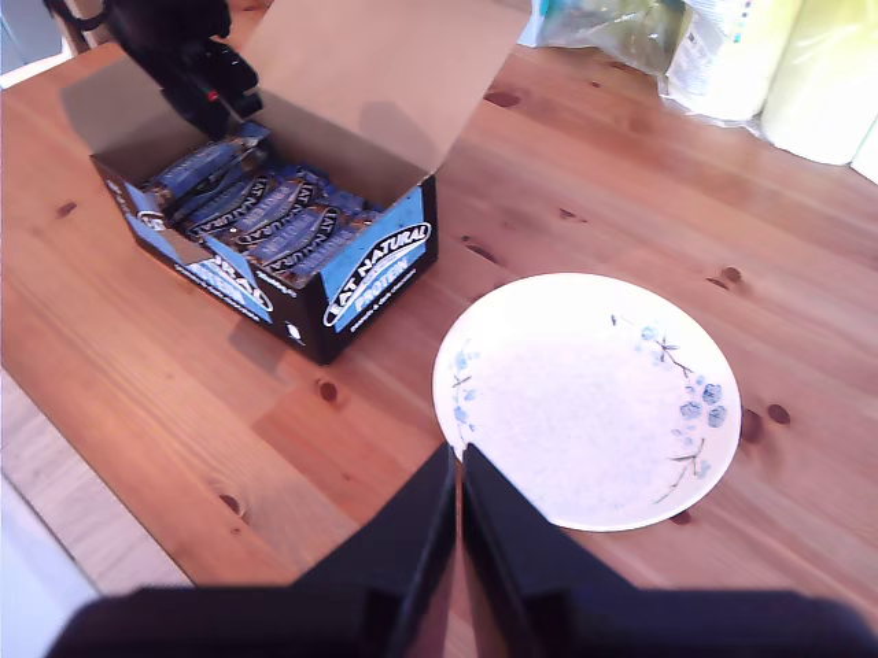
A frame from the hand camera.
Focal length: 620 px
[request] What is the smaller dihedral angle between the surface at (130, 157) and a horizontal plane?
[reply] 87 deg
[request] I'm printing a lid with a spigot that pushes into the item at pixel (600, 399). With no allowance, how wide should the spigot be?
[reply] 18 cm
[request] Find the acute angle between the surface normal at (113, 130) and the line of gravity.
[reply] 57 deg
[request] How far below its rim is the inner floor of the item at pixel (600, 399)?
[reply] 3 cm
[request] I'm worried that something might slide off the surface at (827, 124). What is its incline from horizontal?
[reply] 89 deg
